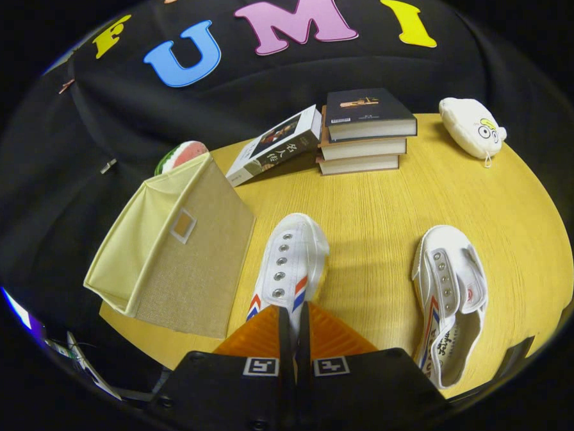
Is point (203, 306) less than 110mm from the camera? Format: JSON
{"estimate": false}
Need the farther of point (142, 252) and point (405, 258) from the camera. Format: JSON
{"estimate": "point (142, 252)"}
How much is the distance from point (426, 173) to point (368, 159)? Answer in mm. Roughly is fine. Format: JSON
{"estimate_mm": 126}
